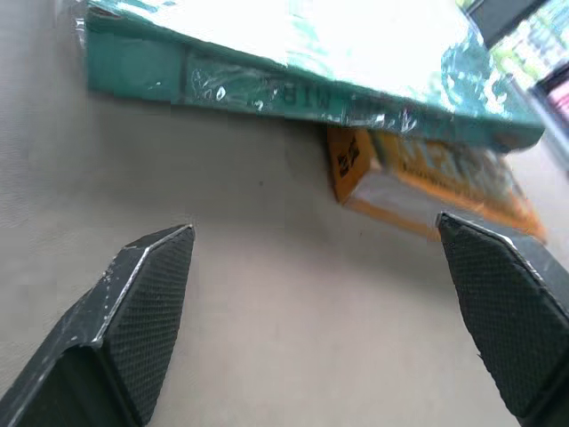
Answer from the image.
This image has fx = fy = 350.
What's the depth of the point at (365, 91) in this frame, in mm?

Approximately 121 millimeters

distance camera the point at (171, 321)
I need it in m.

Approximately 0.081 meters

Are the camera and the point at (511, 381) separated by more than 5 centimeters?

Yes

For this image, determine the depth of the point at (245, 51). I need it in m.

Approximately 0.102 meters

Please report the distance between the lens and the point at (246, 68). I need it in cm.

Approximately 10.7 centimeters

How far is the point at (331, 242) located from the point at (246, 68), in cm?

Approximately 7.5 centimeters

